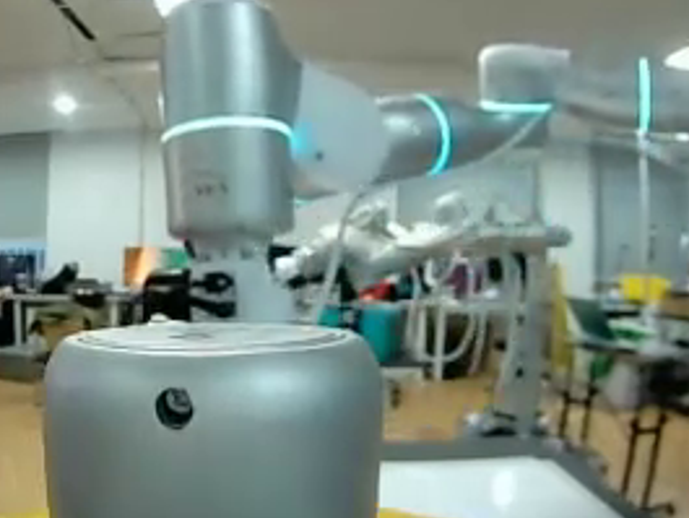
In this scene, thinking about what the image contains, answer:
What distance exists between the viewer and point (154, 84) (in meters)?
4.169

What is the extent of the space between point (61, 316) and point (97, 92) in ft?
6.487

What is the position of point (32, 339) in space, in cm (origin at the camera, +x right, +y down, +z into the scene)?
(-281.8, 74.1, 440.8)

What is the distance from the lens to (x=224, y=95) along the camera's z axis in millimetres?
371

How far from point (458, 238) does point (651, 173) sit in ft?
12.717

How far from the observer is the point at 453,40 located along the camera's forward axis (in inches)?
143.33

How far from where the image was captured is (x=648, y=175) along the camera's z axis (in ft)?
14.855

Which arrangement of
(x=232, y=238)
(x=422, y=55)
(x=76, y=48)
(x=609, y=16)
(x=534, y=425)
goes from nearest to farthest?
(x=232, y=238) < (x=534, y=425) < (x=609, y=16) < (x=76, y=48) < (x=422, y=55)

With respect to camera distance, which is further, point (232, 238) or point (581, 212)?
point (581, 212)

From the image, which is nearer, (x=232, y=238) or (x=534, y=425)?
(x=232, y=238)

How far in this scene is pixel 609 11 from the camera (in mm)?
2949

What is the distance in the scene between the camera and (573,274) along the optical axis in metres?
4.596

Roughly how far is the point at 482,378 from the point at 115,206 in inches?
151.13

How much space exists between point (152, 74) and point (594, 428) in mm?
4113

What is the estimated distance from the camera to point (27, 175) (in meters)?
4.779

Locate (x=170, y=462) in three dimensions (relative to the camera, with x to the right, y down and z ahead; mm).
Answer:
(-21, 25, 62)

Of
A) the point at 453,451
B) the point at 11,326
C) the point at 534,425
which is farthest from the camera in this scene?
the point at 11,326

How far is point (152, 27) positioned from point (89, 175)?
2.149m

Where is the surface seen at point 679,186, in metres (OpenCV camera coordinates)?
(3.270, -0.699, 4.560)

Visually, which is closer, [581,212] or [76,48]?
[76,48]

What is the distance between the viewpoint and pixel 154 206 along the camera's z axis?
4971mm

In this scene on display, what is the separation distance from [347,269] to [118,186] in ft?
12.491

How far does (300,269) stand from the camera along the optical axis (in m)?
1.849
